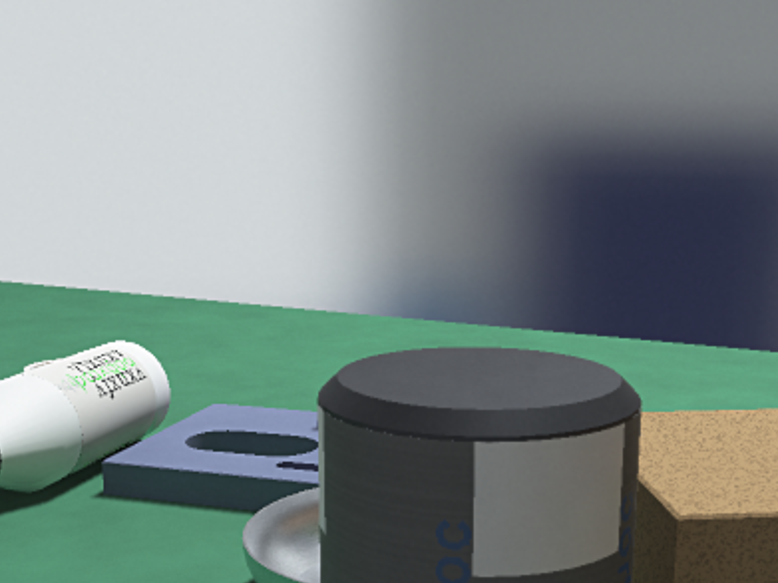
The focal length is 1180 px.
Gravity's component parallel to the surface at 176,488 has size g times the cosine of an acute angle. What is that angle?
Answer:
0 degrees
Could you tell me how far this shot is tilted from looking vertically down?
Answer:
81 degrees
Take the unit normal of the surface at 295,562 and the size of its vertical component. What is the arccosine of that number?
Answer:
36 degrees
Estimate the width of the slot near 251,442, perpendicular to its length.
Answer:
3.7 cm
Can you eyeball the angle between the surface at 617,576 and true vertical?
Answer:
0 degrees
